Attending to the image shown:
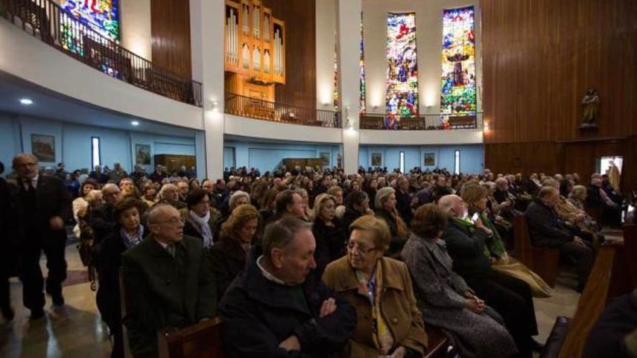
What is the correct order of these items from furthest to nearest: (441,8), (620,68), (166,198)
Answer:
(441,8) → (620,68) → (166,198)

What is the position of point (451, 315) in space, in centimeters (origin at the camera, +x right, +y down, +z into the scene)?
(87, 90, 238)

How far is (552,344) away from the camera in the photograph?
7.02 feet

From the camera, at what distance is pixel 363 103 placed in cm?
2181

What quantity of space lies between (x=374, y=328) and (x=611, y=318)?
121 cm

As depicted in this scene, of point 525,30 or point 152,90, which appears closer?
point 152,90

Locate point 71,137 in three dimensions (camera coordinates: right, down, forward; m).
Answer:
(-7.07, -1.19, 10.48)

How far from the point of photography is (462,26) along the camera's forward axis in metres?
21.3

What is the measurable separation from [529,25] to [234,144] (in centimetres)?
1334

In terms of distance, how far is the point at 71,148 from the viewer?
10574 mm

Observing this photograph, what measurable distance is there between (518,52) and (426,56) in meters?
6.93

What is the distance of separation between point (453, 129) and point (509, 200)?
1363cm

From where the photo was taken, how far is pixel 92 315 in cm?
370

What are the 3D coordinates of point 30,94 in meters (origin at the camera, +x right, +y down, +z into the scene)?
(-5.01, -1.46, 6.38)

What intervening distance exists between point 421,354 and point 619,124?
48.5 feet

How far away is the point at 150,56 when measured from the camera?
1250cm

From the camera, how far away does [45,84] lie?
539 centimetres

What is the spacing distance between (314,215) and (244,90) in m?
14.3

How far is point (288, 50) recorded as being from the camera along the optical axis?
18277 mm

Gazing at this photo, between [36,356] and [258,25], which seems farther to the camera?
[258,25]

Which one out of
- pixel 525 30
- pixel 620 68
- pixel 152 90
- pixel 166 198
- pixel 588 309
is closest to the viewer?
pixel 588 309

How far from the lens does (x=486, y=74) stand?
53.5ft

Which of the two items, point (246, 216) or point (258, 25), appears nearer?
point (246, 216)
